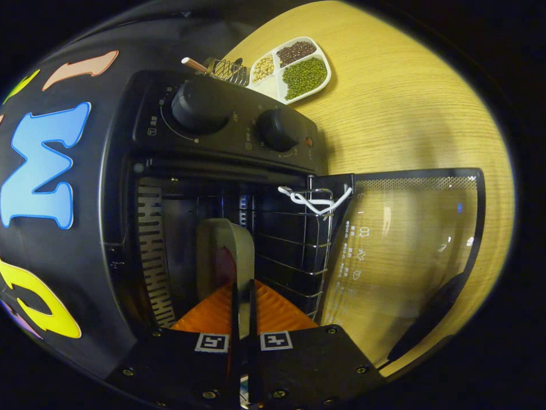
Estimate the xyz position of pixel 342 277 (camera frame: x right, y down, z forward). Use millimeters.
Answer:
(75, 81, 165)

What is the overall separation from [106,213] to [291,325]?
114 millimetres

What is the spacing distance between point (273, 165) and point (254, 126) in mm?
34

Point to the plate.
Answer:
[223, 250]

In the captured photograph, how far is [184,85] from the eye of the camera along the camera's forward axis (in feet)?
0.23

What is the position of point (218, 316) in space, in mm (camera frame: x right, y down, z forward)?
(-28, 73, 83)

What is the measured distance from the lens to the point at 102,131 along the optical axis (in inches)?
2.03

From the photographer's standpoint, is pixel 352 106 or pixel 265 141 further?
pixel 352 106

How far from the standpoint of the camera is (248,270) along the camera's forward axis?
0.13 meters

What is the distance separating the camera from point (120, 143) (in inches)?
2.31

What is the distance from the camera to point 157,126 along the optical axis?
0.229 ft

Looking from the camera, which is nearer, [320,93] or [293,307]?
[293,307]

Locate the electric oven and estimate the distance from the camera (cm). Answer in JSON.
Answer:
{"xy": [215, 171], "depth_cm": 10.0}

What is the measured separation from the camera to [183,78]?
0.247ft

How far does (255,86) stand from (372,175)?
23.3 centimetres

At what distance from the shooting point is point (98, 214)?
54mm

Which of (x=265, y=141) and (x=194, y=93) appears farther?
(x=265, y=141)

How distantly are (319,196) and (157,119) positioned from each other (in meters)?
0.13

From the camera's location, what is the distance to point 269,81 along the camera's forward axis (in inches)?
8.35
